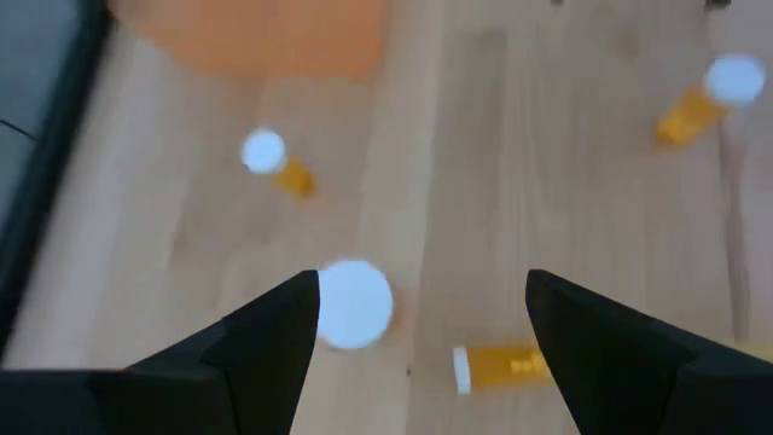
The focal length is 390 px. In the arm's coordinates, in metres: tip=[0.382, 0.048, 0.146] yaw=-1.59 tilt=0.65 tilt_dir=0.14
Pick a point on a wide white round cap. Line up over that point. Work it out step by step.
Wide white round cap: pixel (355, 291)
Going straight down, the gripper lands at: (434, 317)
Error right in the image ≈ -0.038 m
Error up in the image ≈ 0.009 m
Image right, in the arm's axes = (cos(yaw), sin(yaw)) = (cos(-1.59), sin(-1.59)) = (-0.019, -1.000)
Image up, in the arm's axes = (-sin(yaw), cos(yaw)) = (1.000, -0.019)
Move = error right × image right + error up × image up = -0.038 × (-0.019, -1.000) + 0.009 × (1.000, -0.019) = (0.010, 0.038) m
Goal = tip + move = (0.382, 0.048) + (0.010, 0.038) = (0.392, 0.086) m
Length of the move = √(0.010² + 0.038²) = 0.039 m
Lined up before moving (within 0.02 m)? 0.039 ≥ 0.02, so no
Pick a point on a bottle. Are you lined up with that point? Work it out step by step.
Bottle: pixel (267, 161)
Going straight down, the gripper lands at: (434, 317)
Error right in the image ≈ -0.093 m
Error up in the image ≈ 0.085 m
Image right, in the arm's axes = (cos(yaw), sin(yaw)) = (cos(-1.59), sin(-1.59)) = (-0.019, -1.000)
Image up, in the arm's axes = (-sin(yaw), cos(yaw)) = (1.000, -0.019)
Move = error right × image right + error up × image up = -0.093 × (-0.019, -1.000) + 0.085 × (1.000, -0.019) = (0.087, 0.091) m
Goal = tip + move = (0.382, 0.048) + (0.087, 0.091) = (0.469, 0.139) m
Length of the move = √(0.087² + 0.091²) = 0.126 m
Lined up (within 0.02 m)? 0.126 ≥ 0.02, so no
